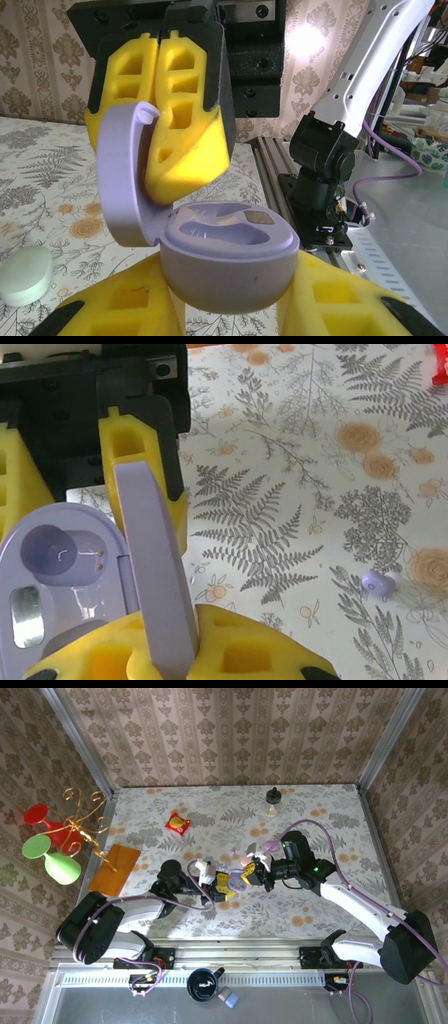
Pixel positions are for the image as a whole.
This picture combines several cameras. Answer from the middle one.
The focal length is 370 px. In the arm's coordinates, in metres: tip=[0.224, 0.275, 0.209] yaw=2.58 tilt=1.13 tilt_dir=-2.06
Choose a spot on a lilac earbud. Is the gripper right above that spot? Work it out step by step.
Lilac earbud: pixel (377, 583)
Going straight down, the gripper lands at: (177, 625)
Gap right in the picture ≈ 0.118 m
Gap up in the picture ≈ 0.079 m
Picture right, in the arm's axes = (cos(yaw), sin(yaw)) = (cos(2.58), sin(2.58)) = (-0.846, 0.533)
Picture up, in the arm's axes = (-sin(yaw), cos(yaw)) = (-0.533, -0.846)
Move = gap right × picture right + gap up × picture up = 0.118 × (-0.846, 0.533) + 0.079 × (-0.533, -0.846) = (-0.142, -0.004) m
New position = tip + move = (0.224, 0.275) + (-0.142, -0.004) = (0.082, 0.271) m
Distance to move = √((-0.142)² + (-0.004)²) = 0.142 m
Lined up (within 0.02 m)? 0.142 ≥ 0.02, so no
